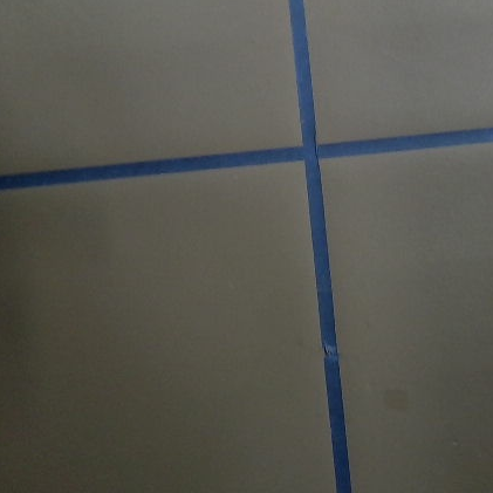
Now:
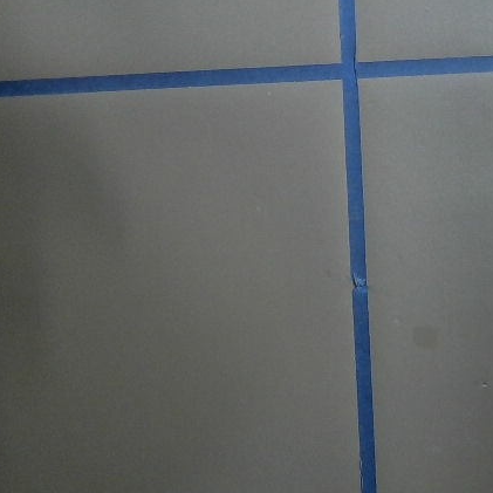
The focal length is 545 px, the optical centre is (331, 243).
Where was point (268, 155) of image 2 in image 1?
[238, 234]
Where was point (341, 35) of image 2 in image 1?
[301, 120]
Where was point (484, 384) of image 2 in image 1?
[455, 443]
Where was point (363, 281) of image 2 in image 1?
[334, 349]
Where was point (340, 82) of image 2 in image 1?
[302, 163]
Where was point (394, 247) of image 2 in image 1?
[361, 315]
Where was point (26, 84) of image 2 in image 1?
[7, 179]
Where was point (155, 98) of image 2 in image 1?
[129, 187]
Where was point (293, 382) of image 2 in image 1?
[271, 450]
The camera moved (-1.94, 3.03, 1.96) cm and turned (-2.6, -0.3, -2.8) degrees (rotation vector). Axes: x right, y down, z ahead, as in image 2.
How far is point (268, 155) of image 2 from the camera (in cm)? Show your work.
In image 1: (238, 234)
Lens distortion: small
With the camera's turn undone = (238, 234) rotated by (2.6, 0.3, 2.8) degrees = (242, 205)
Parallax in y = 205 - 155 = 50 px
Pixels from centre = 205 - 243 = -38 px
Depth = (focal length * move down - pixels from centre * move ahead) / parallax = (545 * 3.03 - (-38) * 1.96) / 50 = (1651.35 - (-74.48)) / 50 = 1725.83 / 50 = 34.5 cm
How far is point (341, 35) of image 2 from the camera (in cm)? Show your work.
In image 1: (301, 120)
Lens distortion: small
With the camera's turn undone = (301, 120) rotated by (2.6, 0.3, 2.8) degrees = (310, 92)
Parallax in y = 92 - 35 = 57 px
Pixels from centre = 92 - 243 = -151 px
Depth = (focal length * move down - pixels from centre * move ahead) / parallax = (545 * 3.03 - (-151) * 1.96) / 57 = (1651.35 - (-295.96)) / 57 = 1947.31 / 57 = 34.2 cm
